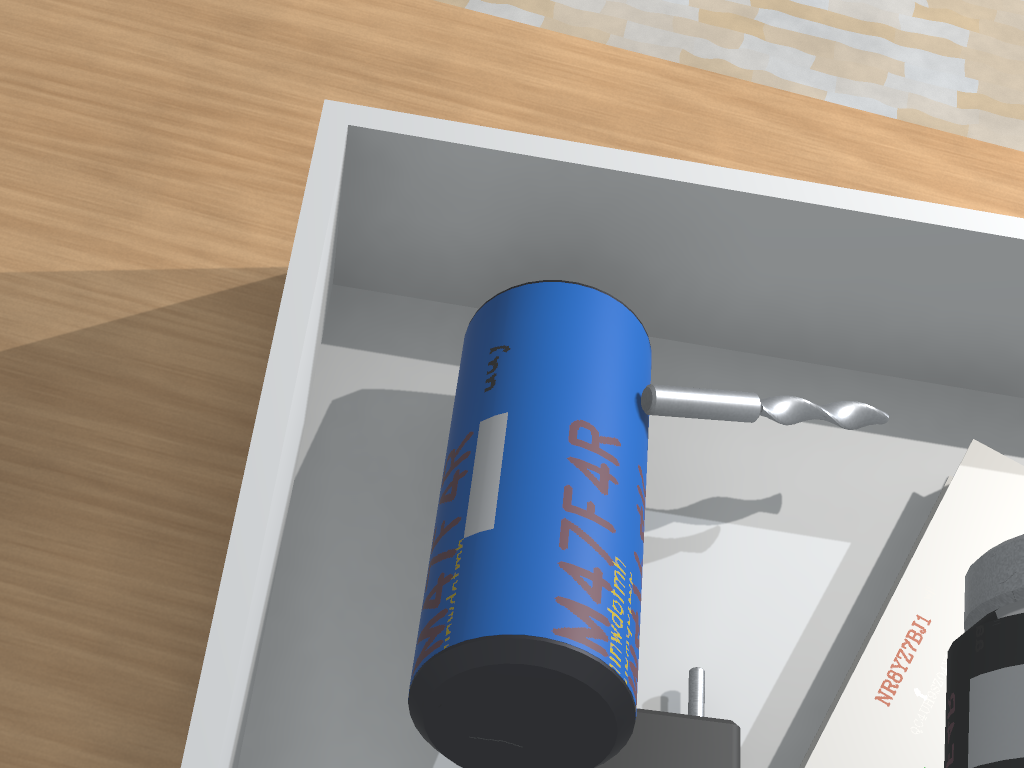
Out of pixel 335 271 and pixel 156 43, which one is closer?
pixel 335 271

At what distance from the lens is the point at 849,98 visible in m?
1.527

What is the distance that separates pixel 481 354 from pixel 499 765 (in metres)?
0.113

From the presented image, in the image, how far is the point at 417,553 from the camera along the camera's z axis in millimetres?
511

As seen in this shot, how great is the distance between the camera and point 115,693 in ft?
1.572

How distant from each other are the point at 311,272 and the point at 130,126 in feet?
0.474

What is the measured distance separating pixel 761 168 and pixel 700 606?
0.549 feet

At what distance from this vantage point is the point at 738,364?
1.843ft

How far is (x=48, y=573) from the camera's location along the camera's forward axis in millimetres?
495

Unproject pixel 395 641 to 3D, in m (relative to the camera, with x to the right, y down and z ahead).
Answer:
(-0.031, 0.069, 0.495)

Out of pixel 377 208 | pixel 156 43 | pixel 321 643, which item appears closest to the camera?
pixel 321 643

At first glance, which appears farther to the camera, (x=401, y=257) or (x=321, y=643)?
(x=401, y=257)

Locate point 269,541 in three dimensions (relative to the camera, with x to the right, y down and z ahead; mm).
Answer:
(-59, 38, 448)

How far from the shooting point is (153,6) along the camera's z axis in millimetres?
614

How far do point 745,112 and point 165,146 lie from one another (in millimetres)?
193

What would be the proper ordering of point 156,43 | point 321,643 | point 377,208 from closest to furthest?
point 321,643 < point 377,208 < point 156,43

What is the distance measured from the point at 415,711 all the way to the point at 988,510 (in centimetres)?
18.4

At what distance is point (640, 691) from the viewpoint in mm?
497

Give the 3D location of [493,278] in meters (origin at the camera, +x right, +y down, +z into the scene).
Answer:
(-0.005, -0.031, 0.547)

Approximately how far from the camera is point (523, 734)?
0.429 metres

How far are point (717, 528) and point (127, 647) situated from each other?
0.167m

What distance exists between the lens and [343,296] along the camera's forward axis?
21.87 inches

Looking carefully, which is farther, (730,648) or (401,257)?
(401,257)
